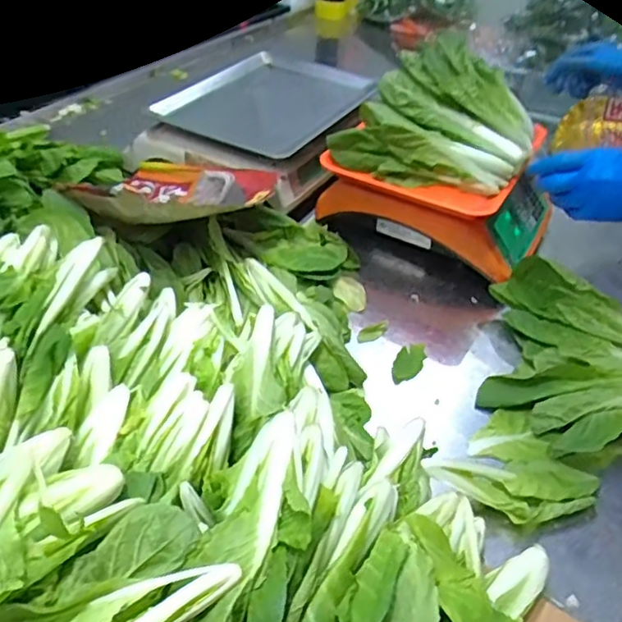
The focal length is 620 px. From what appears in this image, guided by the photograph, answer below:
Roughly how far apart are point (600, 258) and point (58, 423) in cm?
66.5

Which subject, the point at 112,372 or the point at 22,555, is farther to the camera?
the point at 112,372

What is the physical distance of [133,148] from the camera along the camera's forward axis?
0.897m

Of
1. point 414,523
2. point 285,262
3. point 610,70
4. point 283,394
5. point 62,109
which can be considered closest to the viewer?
point 414,523

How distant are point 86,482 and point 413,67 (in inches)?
23.96

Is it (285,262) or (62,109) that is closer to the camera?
(285,262)

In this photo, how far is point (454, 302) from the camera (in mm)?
770

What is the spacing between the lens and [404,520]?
0.496 meters

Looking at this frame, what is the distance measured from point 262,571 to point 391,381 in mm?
295

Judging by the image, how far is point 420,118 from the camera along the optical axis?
0.757 metres

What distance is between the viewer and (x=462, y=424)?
62.7 cm

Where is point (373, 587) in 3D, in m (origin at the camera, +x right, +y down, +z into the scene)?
(0.043, 0.192, 0.430)

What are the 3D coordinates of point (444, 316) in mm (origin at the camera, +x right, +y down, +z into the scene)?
(160, 6, 748)

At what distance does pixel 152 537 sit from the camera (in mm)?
450

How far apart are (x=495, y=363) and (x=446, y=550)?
0.277 meters

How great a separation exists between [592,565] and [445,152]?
1.492 ft

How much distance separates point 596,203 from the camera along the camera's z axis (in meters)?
0.608

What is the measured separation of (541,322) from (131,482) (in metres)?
0.473

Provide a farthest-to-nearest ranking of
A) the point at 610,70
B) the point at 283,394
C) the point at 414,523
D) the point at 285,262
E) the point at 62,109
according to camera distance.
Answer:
the point at 62,109 → the point at 610,70 → the point at 285,262 → the point at 283,394 → the point at 414,523

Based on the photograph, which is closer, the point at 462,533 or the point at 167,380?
the point at 462,533

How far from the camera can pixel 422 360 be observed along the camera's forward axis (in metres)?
0.688

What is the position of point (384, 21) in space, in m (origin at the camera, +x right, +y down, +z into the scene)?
(0.168, -0.663, 1.424)

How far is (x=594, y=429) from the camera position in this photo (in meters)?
0.588
